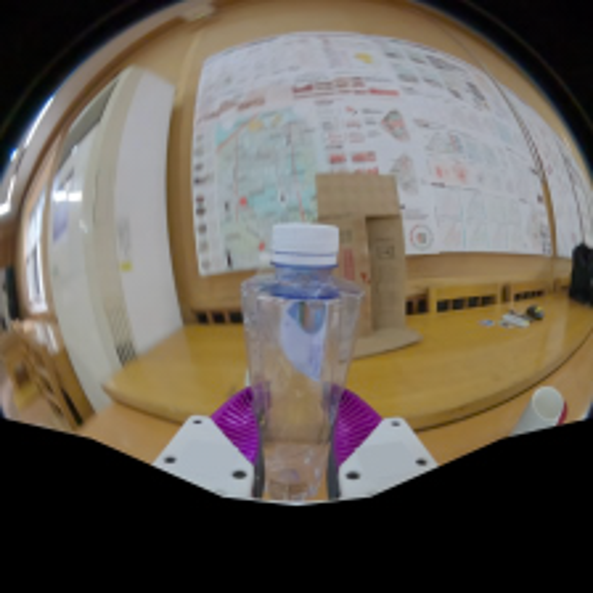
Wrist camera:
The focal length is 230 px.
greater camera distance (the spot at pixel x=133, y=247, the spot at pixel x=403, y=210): spot at pixel x=403, y=210
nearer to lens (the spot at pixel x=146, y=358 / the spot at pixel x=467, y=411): spot at pixel x=467, y=411
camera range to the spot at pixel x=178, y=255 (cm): 80.0
